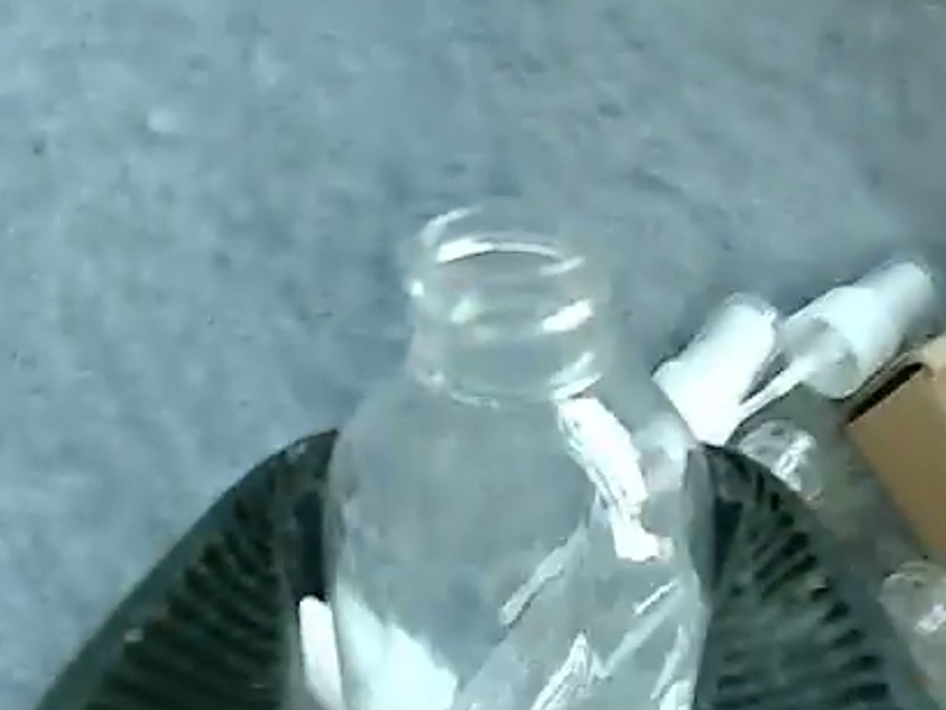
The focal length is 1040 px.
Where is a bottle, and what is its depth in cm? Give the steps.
Pixel: (441, 505)
Opposite edges: (328, 512), (709, 512)
Apparent span = 709 - 328 = 381 px
Physical span ≈ 4.3 cm
Distance = focal length × physical span / apparent span = 1040 × 4.3 / 381 = 11.7 cm
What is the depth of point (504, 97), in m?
0.282
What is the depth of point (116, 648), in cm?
8.7
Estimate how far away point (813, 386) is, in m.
0.252
